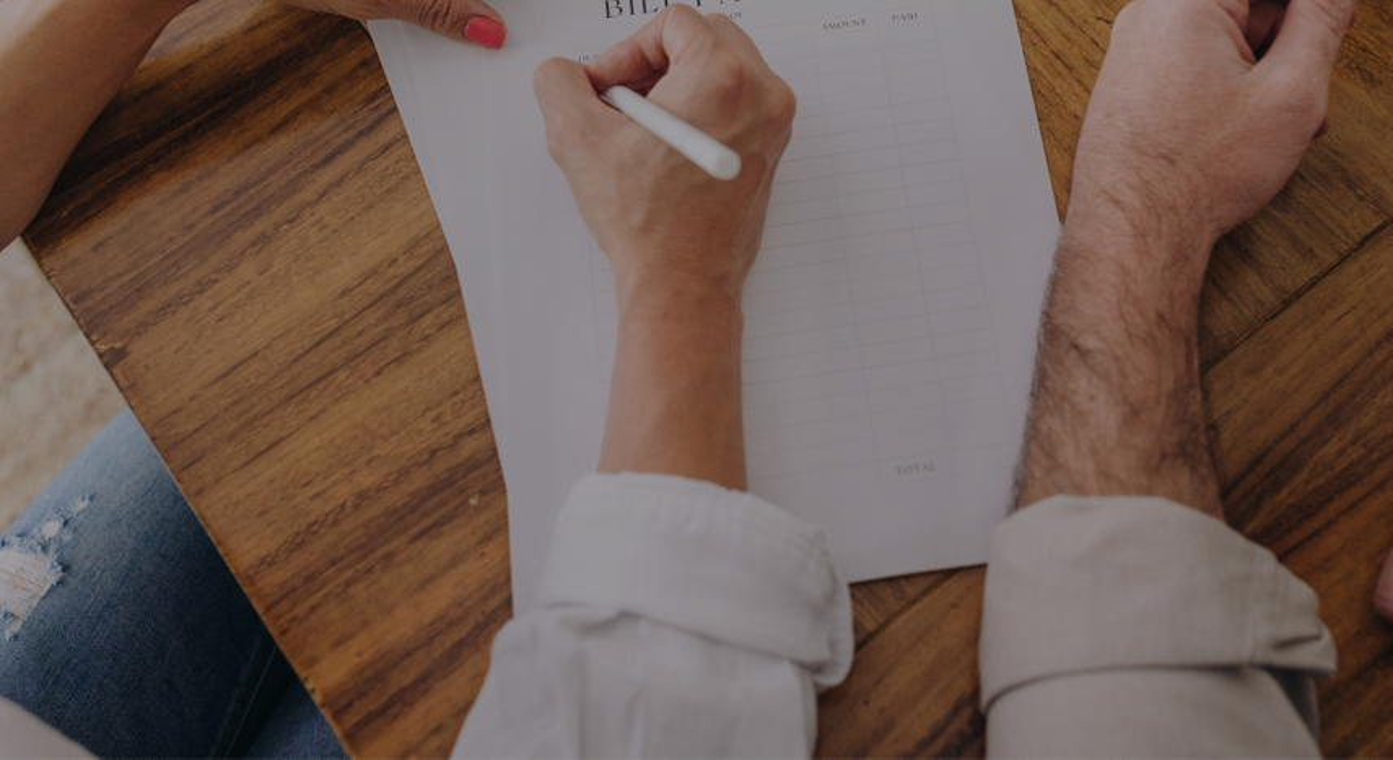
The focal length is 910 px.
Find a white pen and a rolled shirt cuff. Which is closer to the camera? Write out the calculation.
White pen: pixel (676, 134), depth ≈ 33.2 cm
Rolled shirt cuff: pixel (1139, 594), depth ≈ 29.9 cm
Comparison: 29.9 < 33.2
Closer to the camera: rolled shirt cuff
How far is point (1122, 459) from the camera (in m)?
0.34
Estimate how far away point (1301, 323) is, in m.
0.37
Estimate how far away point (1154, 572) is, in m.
0.30
